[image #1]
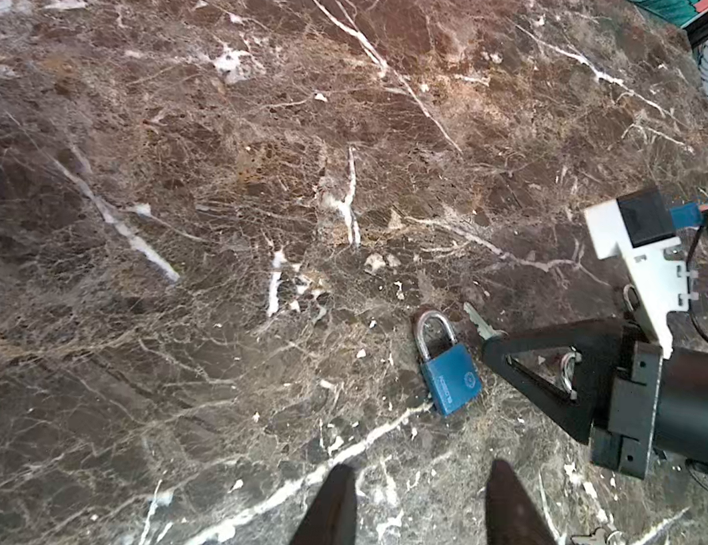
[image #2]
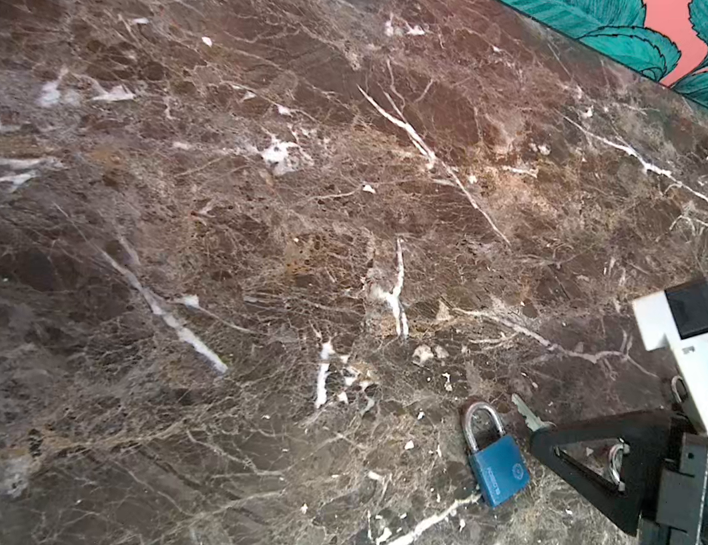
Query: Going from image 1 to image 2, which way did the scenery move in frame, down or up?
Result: down
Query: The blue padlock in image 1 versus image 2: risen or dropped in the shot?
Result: risen
